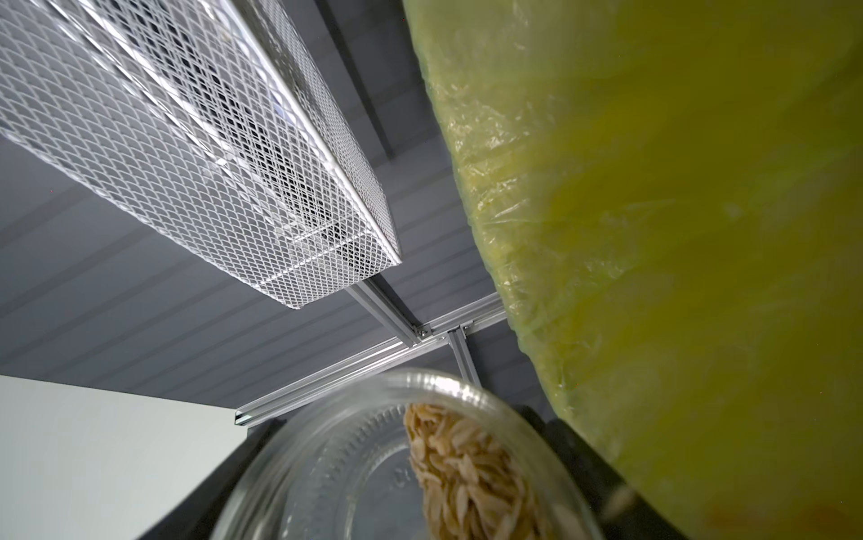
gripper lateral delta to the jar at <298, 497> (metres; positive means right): -0.037
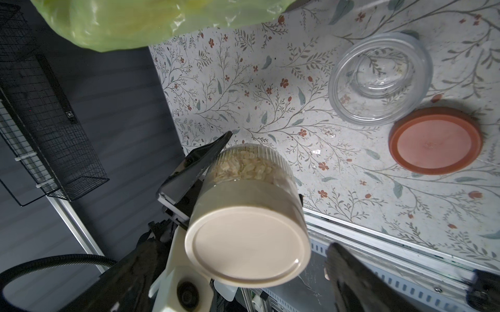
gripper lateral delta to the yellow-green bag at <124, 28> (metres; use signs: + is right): -0.066
